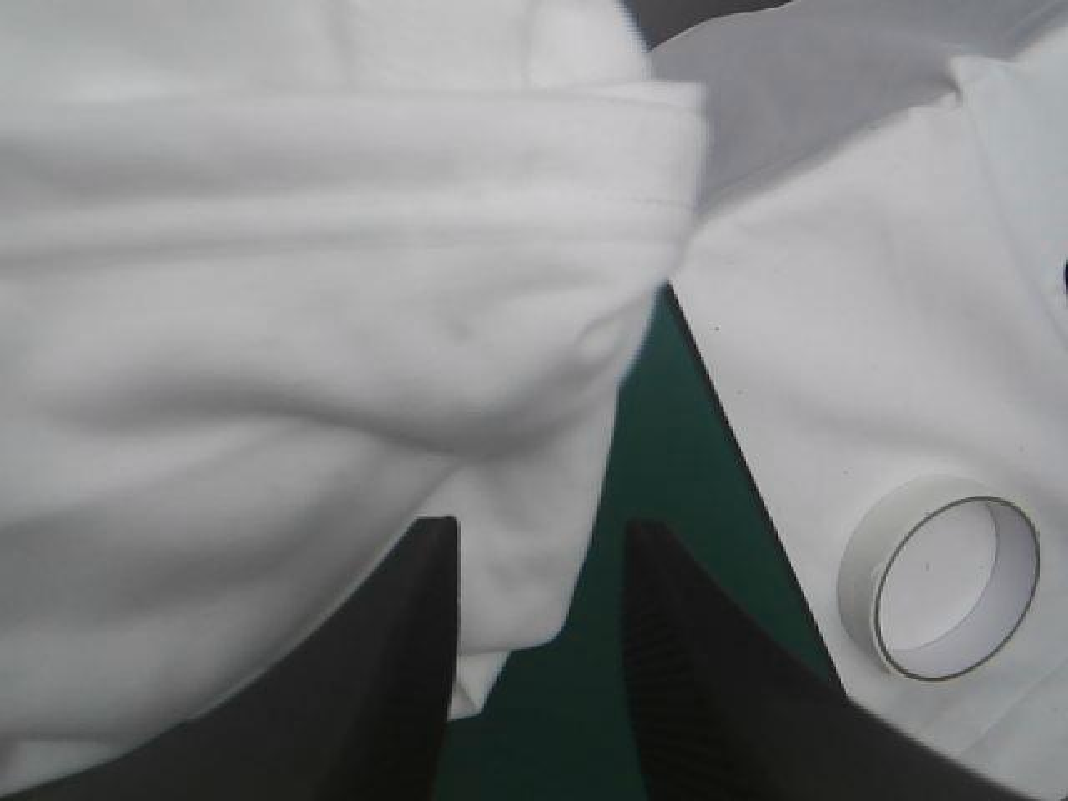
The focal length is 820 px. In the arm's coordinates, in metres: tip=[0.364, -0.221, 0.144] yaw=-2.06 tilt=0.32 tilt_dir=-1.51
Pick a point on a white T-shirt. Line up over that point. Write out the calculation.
White T-shirt: pixel (299, 334)
Spot straight below the gripper: (455, 440)
Gap right in the picture: about -0.034 m
Gap up in the picture: about 0.025 m
Picture right, in the arm's axes = (cos(yaw), sin(yaw)) = (cos(-2.06), sin(-2.06)) = (-0.470, -0.883)
Picture up, in the arm's axes = (-sin(yaw), cos(yaw)) = (0.883, -0.470)
Move = gap right * picture right + gap up * picture up = -0.034 * (-0.470, -0.883) + 0.025 * (0.883, -0.470) = (0.038, 0.018) m
New position = tip + move = (0.364, -0.221) + (0.038, 0.018) = (0.402, -0.203) m
Distance to move = sqrt(0.038^2 + 0.018^2) = 0.042 m
Lined up to begin with (within 0.02 m)? 0.042 >= 0.02, so no
